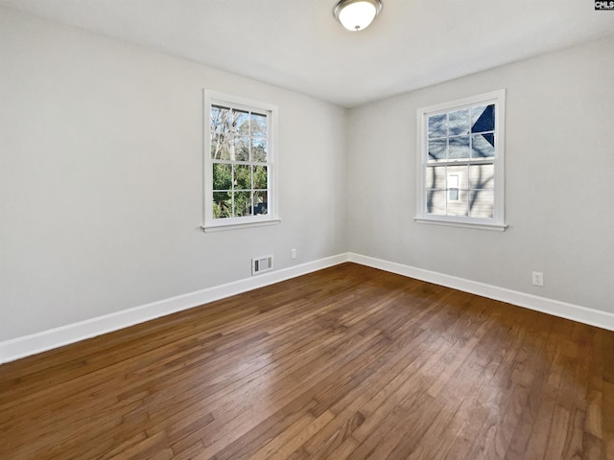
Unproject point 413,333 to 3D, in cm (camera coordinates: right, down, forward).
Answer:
(96, 93, 257)

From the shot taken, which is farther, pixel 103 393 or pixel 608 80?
pixel 608 80

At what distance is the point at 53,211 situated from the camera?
2352 mm

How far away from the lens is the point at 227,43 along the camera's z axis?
8.74 ft

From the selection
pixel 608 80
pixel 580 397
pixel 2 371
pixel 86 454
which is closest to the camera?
pixel 86 454

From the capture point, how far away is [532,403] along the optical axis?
1.71 metres

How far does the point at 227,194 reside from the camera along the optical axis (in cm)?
346

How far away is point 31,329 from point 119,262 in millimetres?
780

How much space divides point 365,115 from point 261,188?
2154 millimetres

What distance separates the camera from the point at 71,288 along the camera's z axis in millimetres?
2459

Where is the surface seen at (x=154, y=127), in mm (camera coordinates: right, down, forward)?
(-1501, -1009, 2812)

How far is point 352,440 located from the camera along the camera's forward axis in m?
1.47

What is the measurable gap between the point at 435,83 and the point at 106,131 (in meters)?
3.77

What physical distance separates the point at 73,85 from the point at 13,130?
1.88ft

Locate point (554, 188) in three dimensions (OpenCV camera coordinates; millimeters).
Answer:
(2505, -423, 2889)

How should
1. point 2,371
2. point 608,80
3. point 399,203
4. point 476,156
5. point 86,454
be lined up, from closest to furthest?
point 86,454 → point 2,371 → point 608,80 → point 476,156 → point 399,203

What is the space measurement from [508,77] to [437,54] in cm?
92

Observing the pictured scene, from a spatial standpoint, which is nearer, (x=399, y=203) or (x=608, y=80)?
(x=608, y=80)

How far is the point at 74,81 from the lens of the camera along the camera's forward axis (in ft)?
7.82

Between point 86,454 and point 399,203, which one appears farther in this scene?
point 399,203

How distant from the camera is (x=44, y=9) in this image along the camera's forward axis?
2.15 meters

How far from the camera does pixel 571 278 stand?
284 cm

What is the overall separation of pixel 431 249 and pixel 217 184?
295 centimetres
